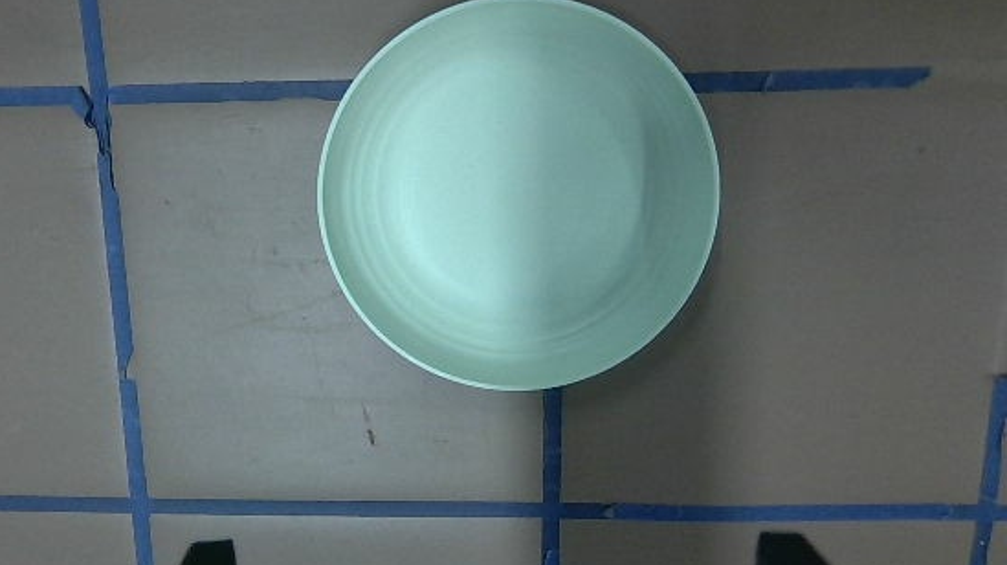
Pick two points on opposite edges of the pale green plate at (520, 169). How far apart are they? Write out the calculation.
Physical span ≈ 20.0 cm
Edge pixels: (318, 191), (718, 191)
Span in the image = 718 - 318 = 400 px
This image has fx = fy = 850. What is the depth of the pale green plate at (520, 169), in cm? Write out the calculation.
Depth = focal length × physical span / span in the image = 850 × 20.0 / 400 = 42.5 cm
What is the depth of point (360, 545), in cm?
50.3
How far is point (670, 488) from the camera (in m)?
0.484
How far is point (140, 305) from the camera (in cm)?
47.8
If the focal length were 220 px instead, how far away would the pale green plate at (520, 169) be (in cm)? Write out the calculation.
Depth = focal length × physical span / span in the image = 220 × 20.0 / 400 = 11.0 cm
